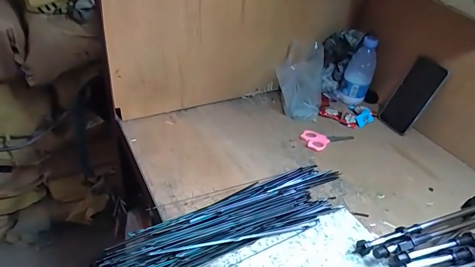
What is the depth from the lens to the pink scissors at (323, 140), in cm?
68.8
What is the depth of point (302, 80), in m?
0.69
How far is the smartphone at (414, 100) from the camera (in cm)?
70.9
